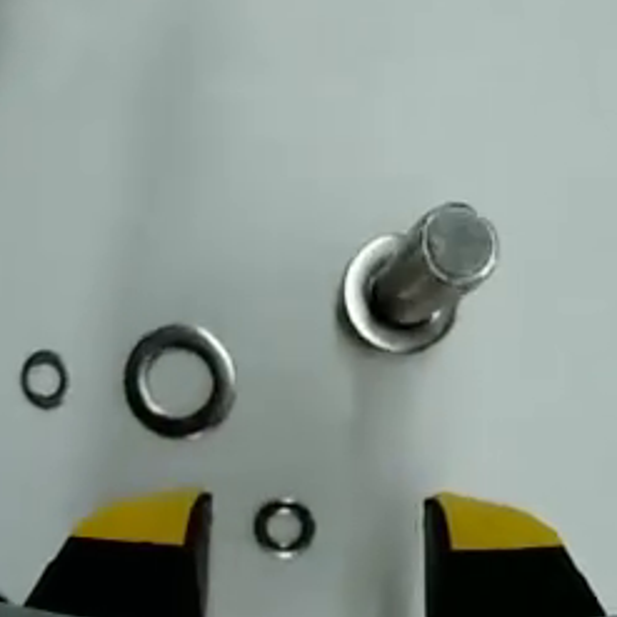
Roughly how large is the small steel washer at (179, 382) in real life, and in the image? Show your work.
Real size ≈ 3.5 cm
Edges: (179, 325), (179, 438)
Size in pixels = 438 − 325 = 113 px
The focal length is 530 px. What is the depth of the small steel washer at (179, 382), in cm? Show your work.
Depth = focal length × real size / size in pixels = 530 × 3.5 / 113 = 16.4 cm
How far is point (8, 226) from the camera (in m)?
0.169
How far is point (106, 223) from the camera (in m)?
0.170
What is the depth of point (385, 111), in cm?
18.4
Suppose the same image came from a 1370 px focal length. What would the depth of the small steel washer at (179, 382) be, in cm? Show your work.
Depth = focal length × real size / size in pixels = 1370 × 3.5 / 113 = 42.4 cm
